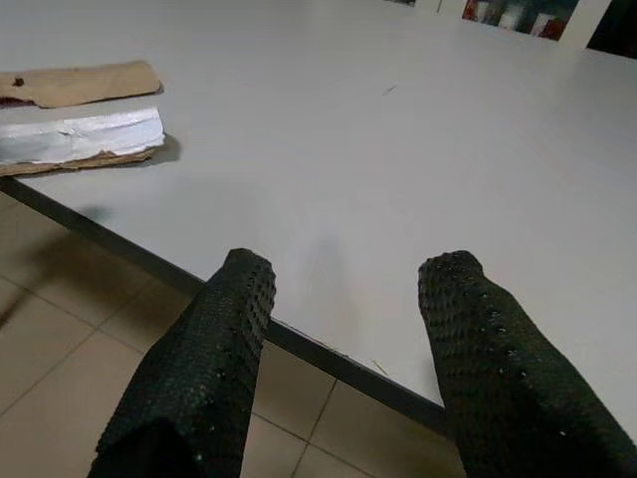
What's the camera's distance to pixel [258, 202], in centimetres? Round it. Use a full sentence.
Pixel [258, 202] is at a depth of 20cm.
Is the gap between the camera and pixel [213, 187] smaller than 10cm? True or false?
False.
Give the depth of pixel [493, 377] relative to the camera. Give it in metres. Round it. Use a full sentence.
Relative to the camera, pixel [493, 377] sits at a depth of 0.07m.
